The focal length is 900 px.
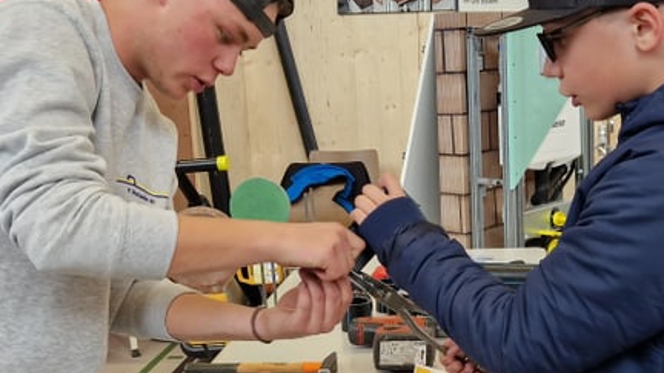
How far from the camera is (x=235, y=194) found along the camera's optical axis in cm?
172

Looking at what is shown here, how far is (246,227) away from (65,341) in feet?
0.93

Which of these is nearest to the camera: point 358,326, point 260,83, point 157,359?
point 358,326

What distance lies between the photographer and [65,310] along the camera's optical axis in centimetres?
119

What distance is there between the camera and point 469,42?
245 cm

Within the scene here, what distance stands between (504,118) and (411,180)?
11.8 inches

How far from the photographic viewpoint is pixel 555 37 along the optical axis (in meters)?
1.15

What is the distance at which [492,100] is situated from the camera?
101 inches

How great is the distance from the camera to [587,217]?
1.04m

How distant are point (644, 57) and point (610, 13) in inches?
2.8

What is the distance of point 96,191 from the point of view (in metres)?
1.03

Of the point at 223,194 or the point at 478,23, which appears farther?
the point at 223,194

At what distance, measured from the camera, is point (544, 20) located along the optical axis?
1109 millimetres

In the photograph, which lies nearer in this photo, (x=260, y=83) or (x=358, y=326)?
(x=358, y=326)

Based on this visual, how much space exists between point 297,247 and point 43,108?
338mm

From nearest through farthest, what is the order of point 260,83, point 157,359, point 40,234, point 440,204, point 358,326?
point 40,234 → point 358,326 → point 440,204 → point 157,359 → point 260,83

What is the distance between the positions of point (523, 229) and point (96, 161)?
5.86 ft

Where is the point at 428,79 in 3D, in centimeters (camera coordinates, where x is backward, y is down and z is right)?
(-249, -30, 27)

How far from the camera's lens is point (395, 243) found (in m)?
1.18

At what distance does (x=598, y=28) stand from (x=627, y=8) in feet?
0.15

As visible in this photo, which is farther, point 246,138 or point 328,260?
point 246,138

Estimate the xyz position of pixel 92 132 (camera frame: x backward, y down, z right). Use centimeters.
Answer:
(-111, -6, -28)

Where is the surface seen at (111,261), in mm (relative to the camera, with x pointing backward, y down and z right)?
(-1021, 84, -240)
